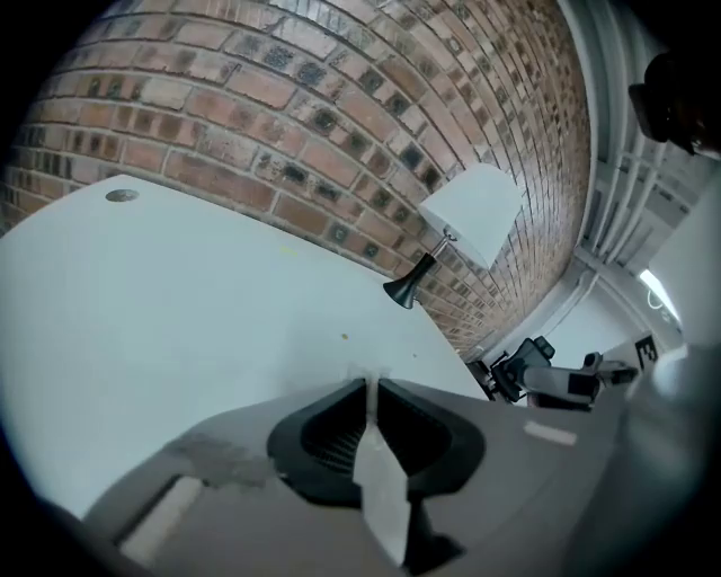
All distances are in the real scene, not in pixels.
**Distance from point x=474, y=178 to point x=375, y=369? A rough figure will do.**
Straight line: 15 inches.

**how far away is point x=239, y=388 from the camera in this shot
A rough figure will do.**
Roughly 4 inches.

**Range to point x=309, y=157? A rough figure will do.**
I'd estimate 10 inches.

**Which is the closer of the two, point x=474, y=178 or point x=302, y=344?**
I'd say point x=302, y=344.

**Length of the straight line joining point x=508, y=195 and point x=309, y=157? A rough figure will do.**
Approximately 15 inches.

